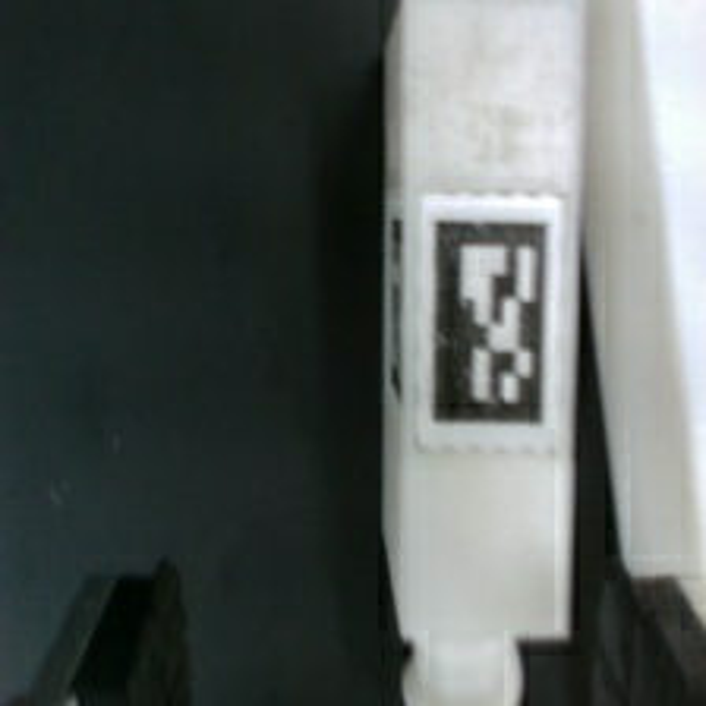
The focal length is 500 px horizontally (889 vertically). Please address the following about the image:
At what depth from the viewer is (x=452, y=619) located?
88 mm

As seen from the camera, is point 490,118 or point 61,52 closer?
point 490,118

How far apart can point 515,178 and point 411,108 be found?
0.73 inches

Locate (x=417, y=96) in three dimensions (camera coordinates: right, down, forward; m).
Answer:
(0.010, -0.023, 0.081)

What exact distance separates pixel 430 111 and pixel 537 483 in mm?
40

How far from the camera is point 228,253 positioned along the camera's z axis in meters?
0.110

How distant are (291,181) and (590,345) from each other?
0.072 metres

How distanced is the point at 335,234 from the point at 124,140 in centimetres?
4.7

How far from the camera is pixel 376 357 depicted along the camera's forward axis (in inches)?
4.49

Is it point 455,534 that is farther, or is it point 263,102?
point 263,102

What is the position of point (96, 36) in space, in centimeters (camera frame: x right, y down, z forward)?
(-5.5, -3.7, 10.5)

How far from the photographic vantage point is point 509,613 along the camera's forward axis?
88 mm

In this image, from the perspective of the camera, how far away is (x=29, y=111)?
0.106m

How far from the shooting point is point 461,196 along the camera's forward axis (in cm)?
8.3

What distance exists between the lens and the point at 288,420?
114mm

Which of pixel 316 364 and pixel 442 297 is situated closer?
pixel 442 297

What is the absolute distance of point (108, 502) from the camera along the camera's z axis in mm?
113

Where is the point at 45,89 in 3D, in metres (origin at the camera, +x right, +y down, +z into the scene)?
(-0.066, -0.031, 0.106)

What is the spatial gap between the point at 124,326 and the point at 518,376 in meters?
0.083

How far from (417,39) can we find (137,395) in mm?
75

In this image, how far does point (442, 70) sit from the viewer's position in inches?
3.18
